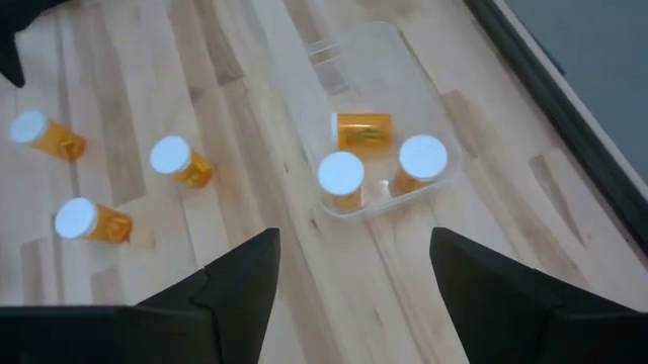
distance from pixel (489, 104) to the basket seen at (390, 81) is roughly 4.9 inches
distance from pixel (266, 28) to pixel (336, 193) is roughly 12.0 inches
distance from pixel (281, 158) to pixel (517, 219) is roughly 10.9 inches
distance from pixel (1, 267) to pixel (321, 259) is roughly 16.2 inches
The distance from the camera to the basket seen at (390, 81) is 16.7 inches.
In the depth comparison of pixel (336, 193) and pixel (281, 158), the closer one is pixel (336, 193).
